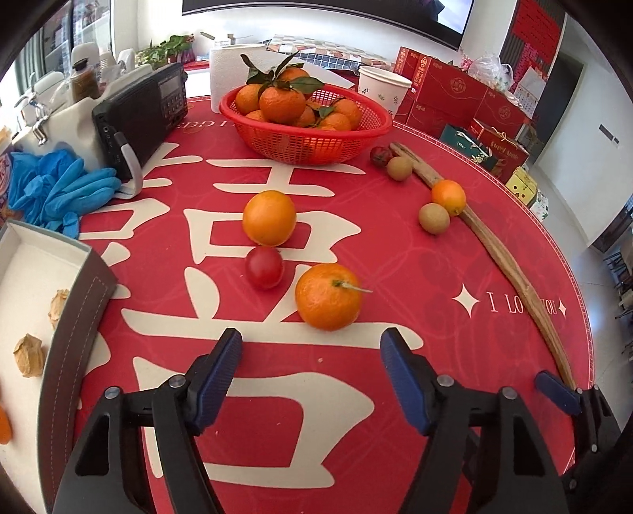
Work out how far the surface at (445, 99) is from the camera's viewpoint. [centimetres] 90.7 centimetres
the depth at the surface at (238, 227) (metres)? 0.164 metres
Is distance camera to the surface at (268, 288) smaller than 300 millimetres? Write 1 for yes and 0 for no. 1
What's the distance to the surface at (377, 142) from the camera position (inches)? 10.5 inches
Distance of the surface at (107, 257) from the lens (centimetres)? 13.6 centimetres
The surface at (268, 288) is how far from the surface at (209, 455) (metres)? 0.098 metres
